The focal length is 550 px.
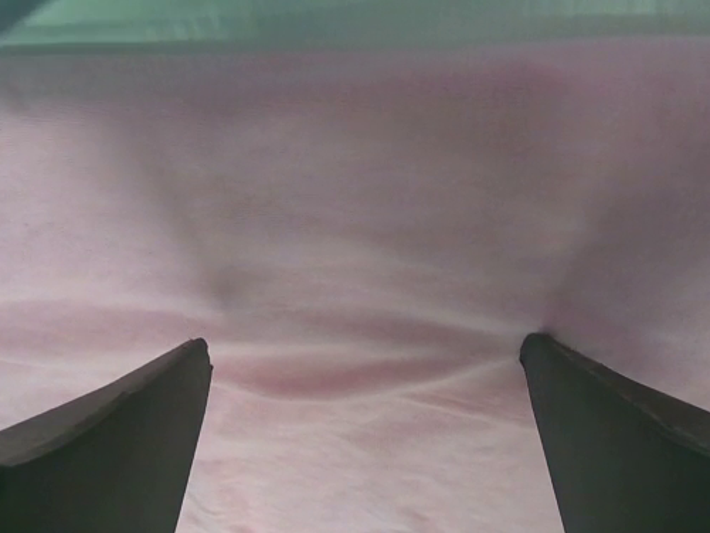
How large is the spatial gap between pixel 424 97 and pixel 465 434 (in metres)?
0.10

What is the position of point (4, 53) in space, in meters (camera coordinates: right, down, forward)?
(-0.084, -0.051, 0.135)

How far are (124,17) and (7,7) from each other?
29 mm

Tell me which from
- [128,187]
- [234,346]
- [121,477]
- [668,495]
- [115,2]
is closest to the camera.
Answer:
[668,495]

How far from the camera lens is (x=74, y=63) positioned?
0.430 ft

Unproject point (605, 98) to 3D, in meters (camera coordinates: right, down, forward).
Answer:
(0.047, -0.032, 0.104)

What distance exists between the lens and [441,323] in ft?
0.47

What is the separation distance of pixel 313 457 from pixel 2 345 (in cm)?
12.8

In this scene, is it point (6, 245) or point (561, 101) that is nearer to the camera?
point (561, 101)

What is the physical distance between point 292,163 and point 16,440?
0.255 feet

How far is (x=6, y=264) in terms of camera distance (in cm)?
18.0

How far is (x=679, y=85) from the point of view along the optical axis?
9.8 cm

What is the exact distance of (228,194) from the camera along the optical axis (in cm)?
13.9

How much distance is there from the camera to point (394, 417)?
170 millimetres

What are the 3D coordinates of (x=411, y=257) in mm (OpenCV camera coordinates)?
(14, -2, 135)

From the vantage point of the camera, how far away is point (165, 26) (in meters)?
0.12

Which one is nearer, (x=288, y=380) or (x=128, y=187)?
(x=128, y=187)

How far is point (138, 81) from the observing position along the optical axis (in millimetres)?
128

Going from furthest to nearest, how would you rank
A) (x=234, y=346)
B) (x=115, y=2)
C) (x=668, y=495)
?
(x=234, y=346)
(x=115, y=2)
(x=668, y=495)

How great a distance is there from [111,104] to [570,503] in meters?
0.14

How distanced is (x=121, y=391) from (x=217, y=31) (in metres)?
0.08

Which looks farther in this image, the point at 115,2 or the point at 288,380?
the point at 288,380

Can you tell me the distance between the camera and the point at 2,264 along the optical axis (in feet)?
0.59
